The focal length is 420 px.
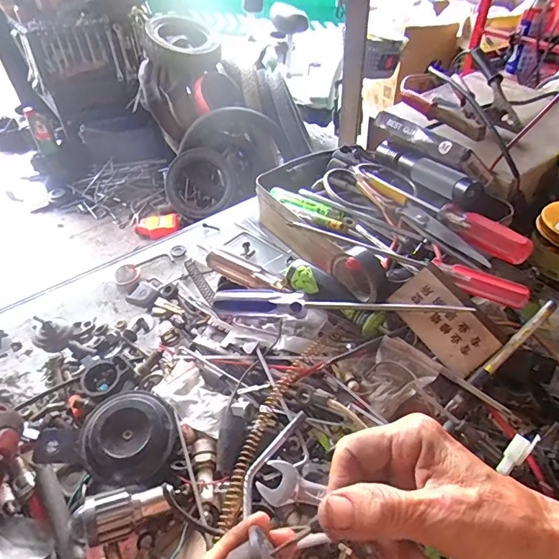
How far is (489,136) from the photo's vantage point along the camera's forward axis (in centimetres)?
50.3

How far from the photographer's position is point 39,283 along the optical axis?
6.741 feet

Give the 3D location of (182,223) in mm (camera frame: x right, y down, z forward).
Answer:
(-519, -299, 2273)

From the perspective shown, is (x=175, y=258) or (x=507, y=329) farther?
(x=175, y=258)

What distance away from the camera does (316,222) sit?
18.11 inches

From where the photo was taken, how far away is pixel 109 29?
2265mm

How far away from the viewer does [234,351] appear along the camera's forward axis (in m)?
0.39

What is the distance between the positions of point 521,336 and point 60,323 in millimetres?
419

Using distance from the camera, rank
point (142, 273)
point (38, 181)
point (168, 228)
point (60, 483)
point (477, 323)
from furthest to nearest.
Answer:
point (38, 181) → point (168, 228) → point (142, 273) → point (477, 323) → point (60, 483)

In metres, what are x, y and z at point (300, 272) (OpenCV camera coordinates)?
(0.021, -0.007, 0.412)

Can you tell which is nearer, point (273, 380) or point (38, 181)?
point (273, 380)

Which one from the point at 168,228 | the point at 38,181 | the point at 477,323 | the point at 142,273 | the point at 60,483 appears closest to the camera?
the point at 60,483

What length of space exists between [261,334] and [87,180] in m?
2.45

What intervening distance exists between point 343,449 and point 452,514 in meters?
0.06

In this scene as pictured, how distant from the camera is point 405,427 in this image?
0.23 metres

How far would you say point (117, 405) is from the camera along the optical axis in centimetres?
32.6

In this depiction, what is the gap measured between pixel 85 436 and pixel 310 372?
183 mm

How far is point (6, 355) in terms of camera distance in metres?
0.41

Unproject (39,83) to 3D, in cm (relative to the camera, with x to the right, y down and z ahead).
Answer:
(-135.5, -110.3, 239.3)

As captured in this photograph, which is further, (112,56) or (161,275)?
(112,56)

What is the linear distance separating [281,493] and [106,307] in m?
0.28

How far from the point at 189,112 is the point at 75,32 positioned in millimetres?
690

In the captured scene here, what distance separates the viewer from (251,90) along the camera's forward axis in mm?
2274
